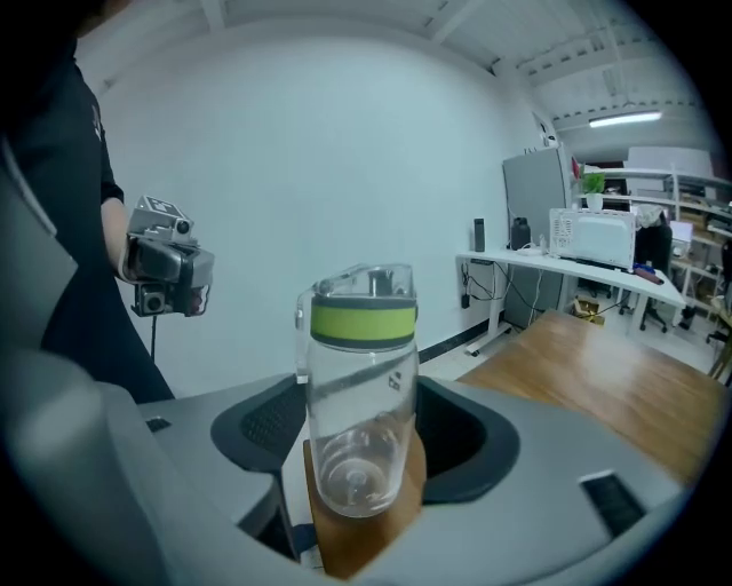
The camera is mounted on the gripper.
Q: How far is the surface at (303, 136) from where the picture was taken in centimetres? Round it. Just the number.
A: 65
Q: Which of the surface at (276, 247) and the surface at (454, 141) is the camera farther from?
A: surface at (454, 141)
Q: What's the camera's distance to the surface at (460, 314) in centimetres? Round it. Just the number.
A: 122
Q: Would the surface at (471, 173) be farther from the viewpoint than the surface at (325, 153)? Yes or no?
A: yes
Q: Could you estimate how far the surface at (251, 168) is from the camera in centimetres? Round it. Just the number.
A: 62
